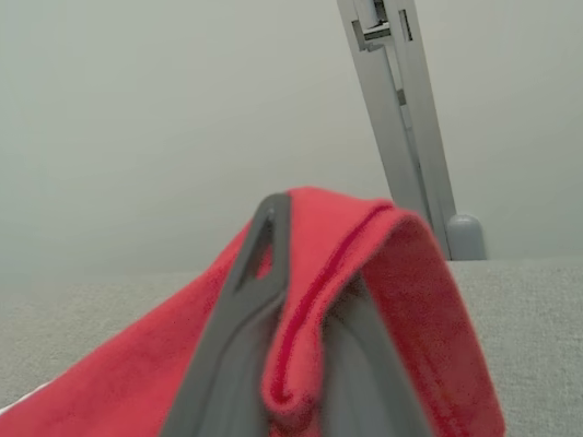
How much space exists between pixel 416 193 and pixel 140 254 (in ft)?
1.58

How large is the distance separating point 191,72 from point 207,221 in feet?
0.77

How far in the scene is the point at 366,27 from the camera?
59.1 cm

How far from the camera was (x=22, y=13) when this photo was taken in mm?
735

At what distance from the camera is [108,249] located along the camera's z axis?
36.85 inches

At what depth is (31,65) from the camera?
0.78m

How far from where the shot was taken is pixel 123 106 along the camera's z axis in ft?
2.50

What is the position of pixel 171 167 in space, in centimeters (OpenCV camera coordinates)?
(-17.9, -7.6, 79.1)

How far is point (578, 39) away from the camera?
0.53 m

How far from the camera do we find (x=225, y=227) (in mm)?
812

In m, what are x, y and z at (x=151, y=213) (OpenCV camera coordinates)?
(-0.223, -0.009, 0.855)

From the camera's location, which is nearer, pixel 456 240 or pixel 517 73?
pixel 517 73

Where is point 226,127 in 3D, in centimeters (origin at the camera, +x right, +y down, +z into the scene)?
(-8.8, -12.4, 71.9)

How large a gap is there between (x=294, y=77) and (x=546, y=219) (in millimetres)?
341

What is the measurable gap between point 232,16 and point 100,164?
348 millimetres

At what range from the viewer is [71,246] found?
0.97 m

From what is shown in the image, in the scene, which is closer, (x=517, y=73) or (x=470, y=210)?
(x=517, y=73)

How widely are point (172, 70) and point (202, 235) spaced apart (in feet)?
0.86

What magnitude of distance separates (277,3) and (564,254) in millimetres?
450

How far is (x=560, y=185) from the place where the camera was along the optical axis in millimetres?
612
